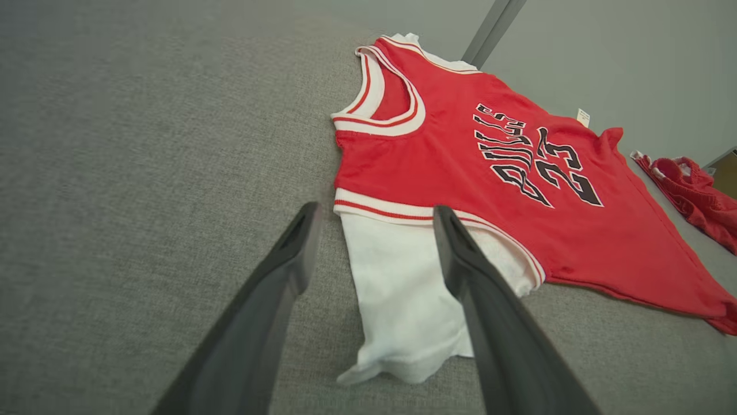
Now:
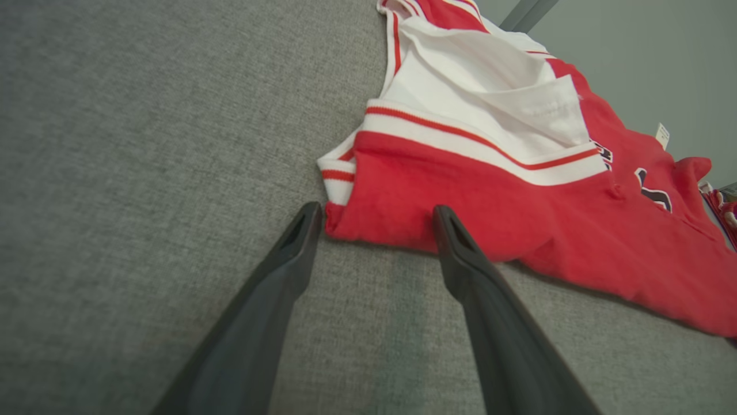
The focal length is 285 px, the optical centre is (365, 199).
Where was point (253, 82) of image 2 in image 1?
[296, 88]
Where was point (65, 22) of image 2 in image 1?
[212, 65]
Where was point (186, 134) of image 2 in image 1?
[271, 106]
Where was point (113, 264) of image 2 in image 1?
[252, 147]
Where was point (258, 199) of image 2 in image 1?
[305, 131]
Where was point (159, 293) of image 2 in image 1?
[270, 158]
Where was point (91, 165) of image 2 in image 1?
[237, 115]
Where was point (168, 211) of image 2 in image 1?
[269, 132]
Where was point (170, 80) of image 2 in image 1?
[260, 87]
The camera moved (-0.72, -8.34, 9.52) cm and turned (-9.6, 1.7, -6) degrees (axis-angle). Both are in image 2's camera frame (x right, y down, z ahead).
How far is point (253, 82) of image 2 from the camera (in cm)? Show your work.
Match in image 1: (296, 88)
Lens distortion: small
Corrected for the turn = (296, 88) rotated by (9.6, -1.7, 6) degrees = (296, 19)
Shift in y = 19 − 82 = -63 px
Pixels from centre = 19 − 199 = -180 px
Depth = (focal length × move down − pixels from centre × move ahead) / shift = (285 × (-8.34) − (-180) × 9.52) / (-63) = (-2376.9 − (-1713.6)) / (-63) = -663.3 / (-63) = 10.5 cm
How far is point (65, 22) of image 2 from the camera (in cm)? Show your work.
Match in image 1: (212, 65)
Lens distortion: too large to triangulate
Depth by eye ≈ 8.6 cm
